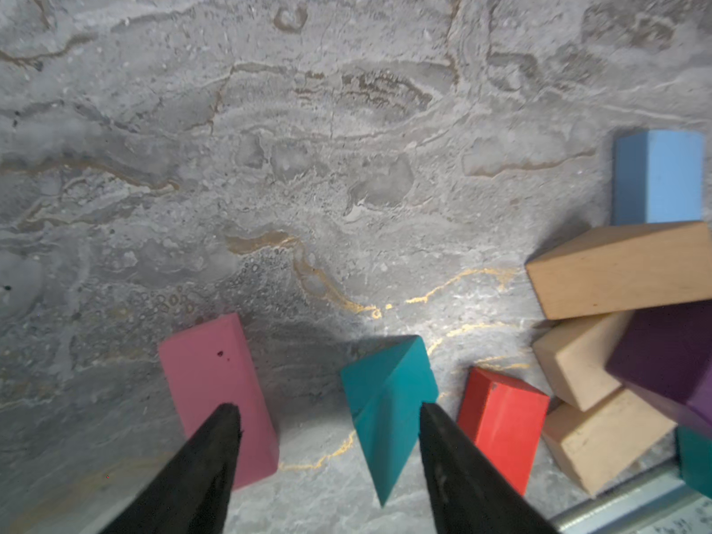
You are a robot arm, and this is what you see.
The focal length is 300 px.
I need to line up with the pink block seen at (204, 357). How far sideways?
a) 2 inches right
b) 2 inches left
b)
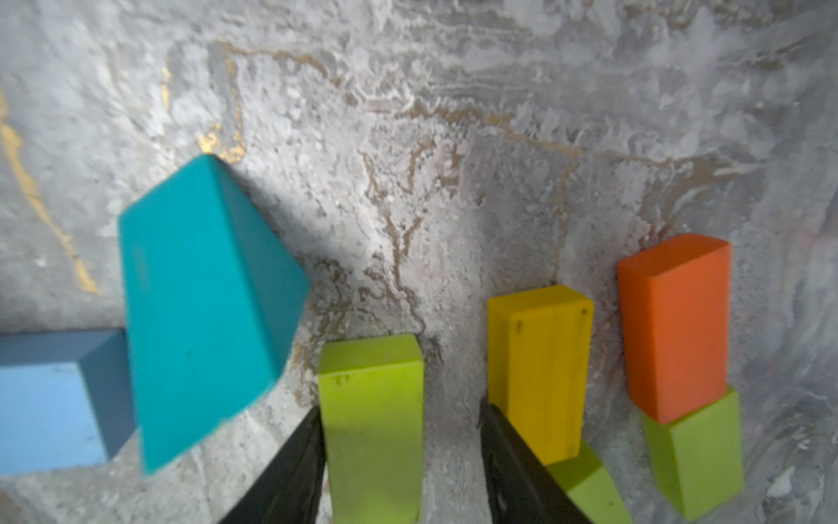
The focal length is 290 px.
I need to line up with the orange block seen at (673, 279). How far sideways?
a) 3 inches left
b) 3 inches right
b)
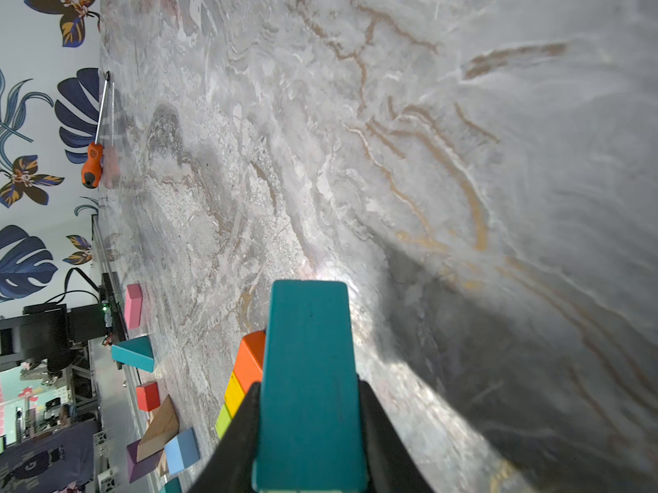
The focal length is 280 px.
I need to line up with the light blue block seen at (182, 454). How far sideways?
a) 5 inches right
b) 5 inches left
b)
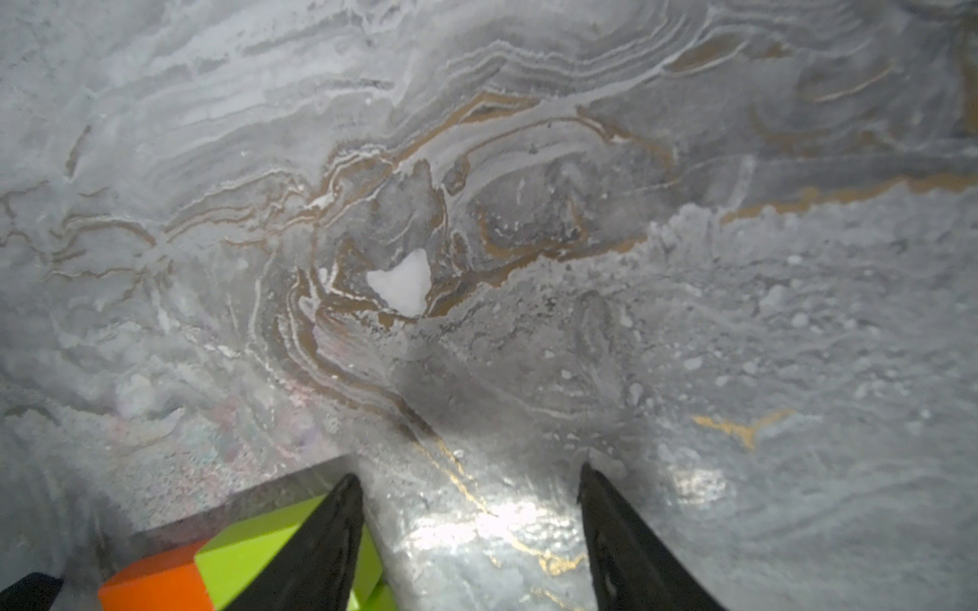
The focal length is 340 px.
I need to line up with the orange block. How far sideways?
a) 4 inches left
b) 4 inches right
a)
